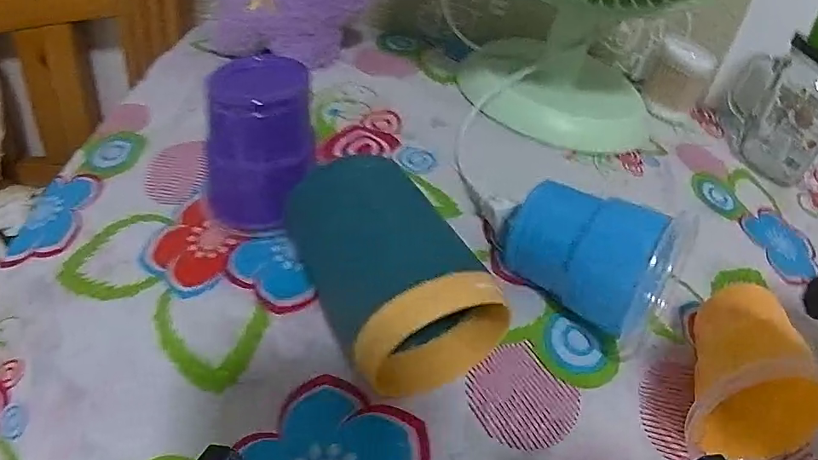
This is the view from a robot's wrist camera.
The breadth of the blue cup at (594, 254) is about 2 in.
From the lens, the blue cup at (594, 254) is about 9 in away.
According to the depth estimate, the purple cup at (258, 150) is 9 in from the camera.
